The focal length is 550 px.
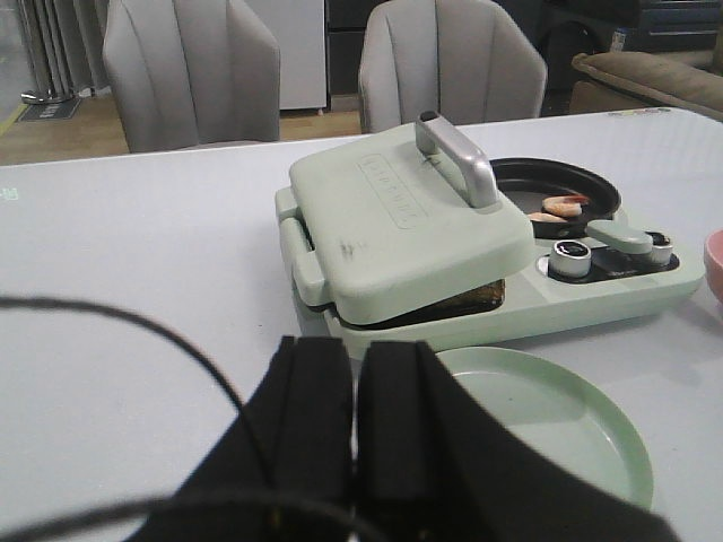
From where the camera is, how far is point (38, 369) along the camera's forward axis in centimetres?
46.5

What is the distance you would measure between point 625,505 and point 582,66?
198.2cm

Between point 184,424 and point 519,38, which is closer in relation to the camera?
point 184,424

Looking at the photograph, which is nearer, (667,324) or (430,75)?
(667,324)

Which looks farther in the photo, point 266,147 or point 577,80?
point 577,80

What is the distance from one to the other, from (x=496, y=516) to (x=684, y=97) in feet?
5.75

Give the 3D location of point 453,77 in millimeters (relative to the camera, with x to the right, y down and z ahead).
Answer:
(234, -434, 1431)

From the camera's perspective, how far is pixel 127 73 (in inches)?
57.90

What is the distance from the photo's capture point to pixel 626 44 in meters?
1.92

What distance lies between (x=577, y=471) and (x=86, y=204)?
64.4 centimetres

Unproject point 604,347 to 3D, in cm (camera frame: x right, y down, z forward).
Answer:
(21.4, 9.0, 49.3)

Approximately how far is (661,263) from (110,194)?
2.169 ft

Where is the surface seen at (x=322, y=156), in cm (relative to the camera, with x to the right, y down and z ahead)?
(-4.2, -9.4, 58.3)

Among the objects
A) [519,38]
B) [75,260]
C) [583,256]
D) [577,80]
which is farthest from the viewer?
[577,80]

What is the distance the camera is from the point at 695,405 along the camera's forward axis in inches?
17.18

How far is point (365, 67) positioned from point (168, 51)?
2.083 ft

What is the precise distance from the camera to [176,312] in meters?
0.53

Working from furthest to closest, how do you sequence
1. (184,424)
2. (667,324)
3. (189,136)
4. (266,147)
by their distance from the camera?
(189,136)
(266,147)
(667,324)
(184,424)

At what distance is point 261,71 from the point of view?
1.63 m

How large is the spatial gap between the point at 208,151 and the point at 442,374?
0.85m

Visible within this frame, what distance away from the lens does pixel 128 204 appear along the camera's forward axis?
724mm

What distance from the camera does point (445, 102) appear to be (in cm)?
145.3

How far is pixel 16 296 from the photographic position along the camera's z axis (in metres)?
0.55
